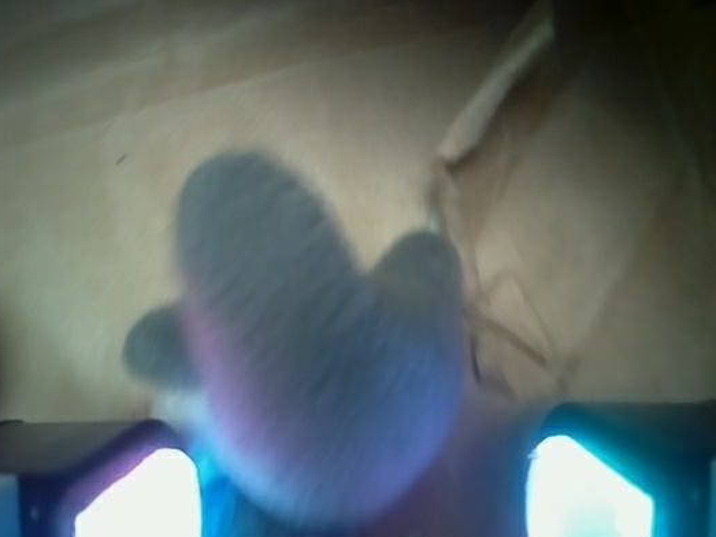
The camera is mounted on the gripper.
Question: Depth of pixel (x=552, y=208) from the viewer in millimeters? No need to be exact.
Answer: 90 millimetres

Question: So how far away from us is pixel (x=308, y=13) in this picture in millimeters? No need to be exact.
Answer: 94 millimetres

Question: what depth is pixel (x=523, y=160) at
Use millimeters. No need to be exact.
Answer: 91 millimetres

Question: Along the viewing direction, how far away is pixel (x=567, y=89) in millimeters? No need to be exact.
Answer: 92 millimetres

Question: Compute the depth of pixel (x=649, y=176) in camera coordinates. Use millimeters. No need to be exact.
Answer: 89 millimetres

